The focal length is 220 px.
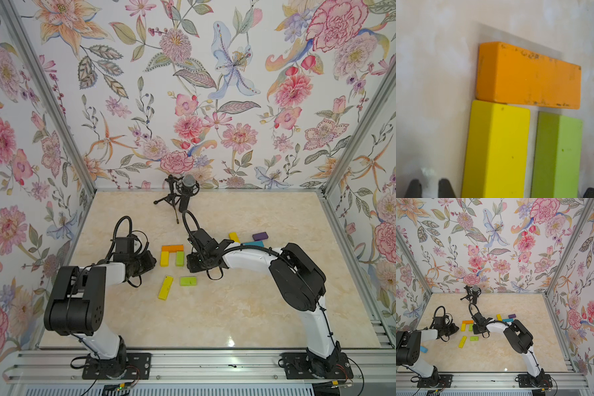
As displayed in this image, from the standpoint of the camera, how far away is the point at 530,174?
16.4cm

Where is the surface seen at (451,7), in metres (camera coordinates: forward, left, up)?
(0.105, 0.021, 0.042)

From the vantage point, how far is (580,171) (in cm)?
21.7

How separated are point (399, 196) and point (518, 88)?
0.075 metres

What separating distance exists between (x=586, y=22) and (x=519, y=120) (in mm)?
131

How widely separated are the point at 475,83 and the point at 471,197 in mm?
51

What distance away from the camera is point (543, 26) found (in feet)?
0.545

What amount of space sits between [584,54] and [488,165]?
0.143 m

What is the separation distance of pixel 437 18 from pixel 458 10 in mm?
14

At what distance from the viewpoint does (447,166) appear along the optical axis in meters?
0.111

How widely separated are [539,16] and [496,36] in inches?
1.78

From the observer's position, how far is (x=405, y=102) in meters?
0.091

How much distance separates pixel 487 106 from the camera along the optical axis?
112mm

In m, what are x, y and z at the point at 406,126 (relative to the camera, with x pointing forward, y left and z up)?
(0.092, 0.038, -0.011)

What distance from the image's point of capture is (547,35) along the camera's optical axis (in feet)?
0.559

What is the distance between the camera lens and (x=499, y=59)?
11.3 cm

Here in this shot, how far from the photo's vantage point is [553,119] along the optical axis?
0.521ft

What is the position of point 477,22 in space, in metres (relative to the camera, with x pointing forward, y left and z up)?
(0.118, 0.010, 0.038)
